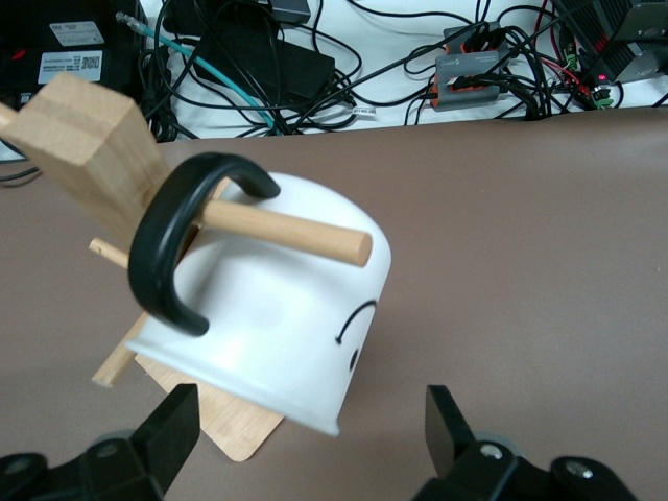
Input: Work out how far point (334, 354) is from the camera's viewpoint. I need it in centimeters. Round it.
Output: 15 centimetres
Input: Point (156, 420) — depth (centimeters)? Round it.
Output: 12 centimetres
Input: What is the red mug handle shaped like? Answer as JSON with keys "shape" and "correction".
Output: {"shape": "a curved C-like arc", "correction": "the handle is black, not red"}
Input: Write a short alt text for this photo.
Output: A white mug with a black handle hangs on a wooden stand above a brown surface, with gripper fingers below and tangled cables behind.
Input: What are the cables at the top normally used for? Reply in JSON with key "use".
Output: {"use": "carrying power or data between electronic devices"}
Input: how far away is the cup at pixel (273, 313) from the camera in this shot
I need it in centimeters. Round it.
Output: 14 centimetres
